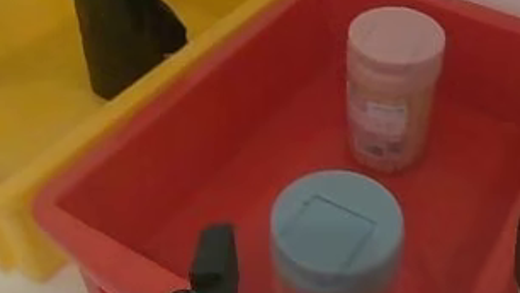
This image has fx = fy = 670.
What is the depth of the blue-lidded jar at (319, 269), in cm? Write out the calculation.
True size ≈ 4.4 cm
Edge pixels: (275, 268), (395, 273)
Size in pixels = √((395 − 275)² + (273 − 268)²) = 120 px
Depth = focal length × true size ÷ size in pixels = 670 × 4.4 ÷ 120 = 24.6 cm
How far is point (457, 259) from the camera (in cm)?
33.6
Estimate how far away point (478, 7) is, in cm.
39.6
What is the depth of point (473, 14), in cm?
39.1
